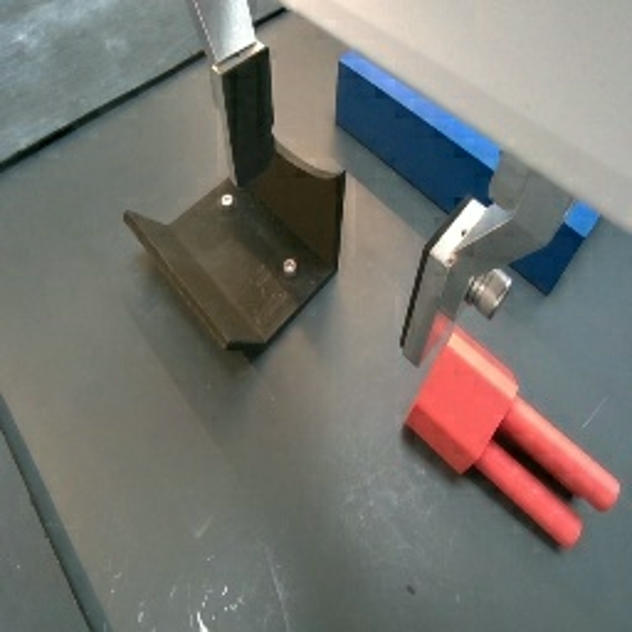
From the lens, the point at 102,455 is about 23.8 cm away.
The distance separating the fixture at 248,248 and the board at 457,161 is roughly 17.3 cm.
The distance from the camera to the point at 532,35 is 5.7 cm.
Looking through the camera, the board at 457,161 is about 30.2 cm away.
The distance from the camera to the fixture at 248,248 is 30.3 cm.
